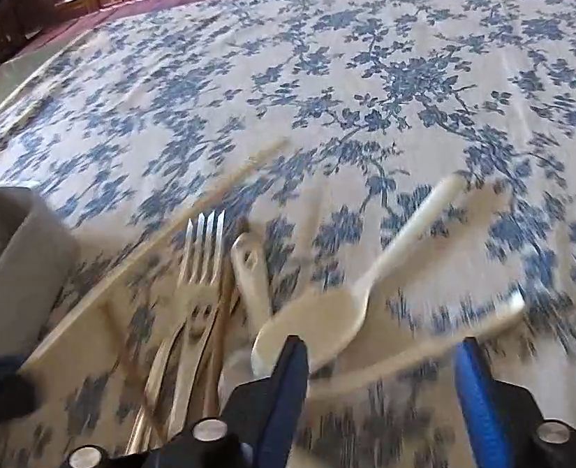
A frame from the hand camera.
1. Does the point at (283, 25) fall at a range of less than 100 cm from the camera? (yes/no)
yes
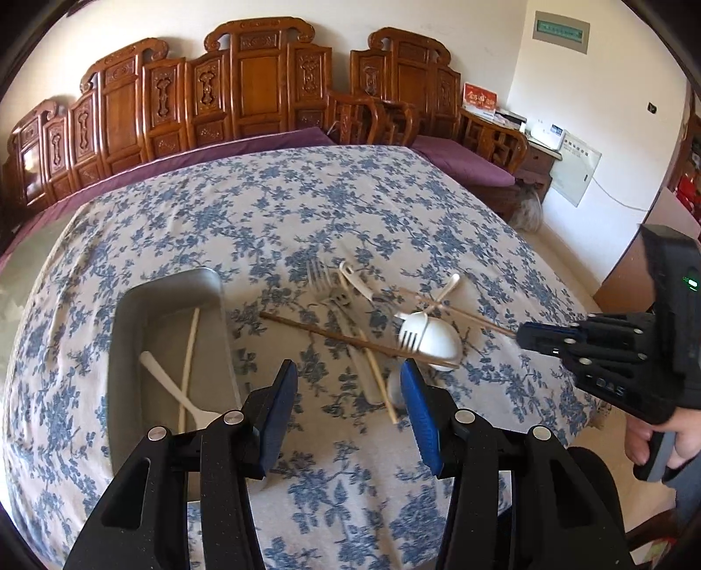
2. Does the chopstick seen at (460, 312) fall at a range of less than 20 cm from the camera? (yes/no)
no
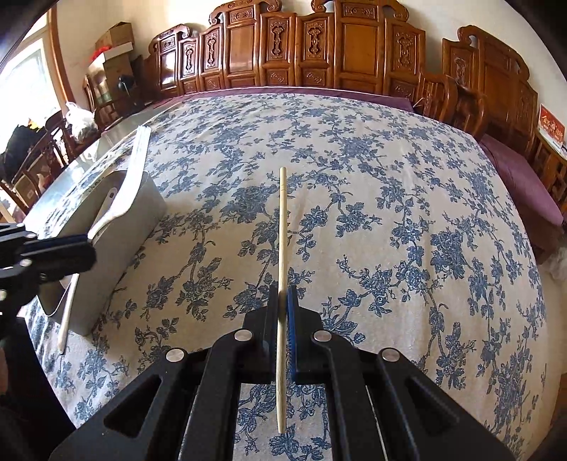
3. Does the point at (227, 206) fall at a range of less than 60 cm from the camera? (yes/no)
yes
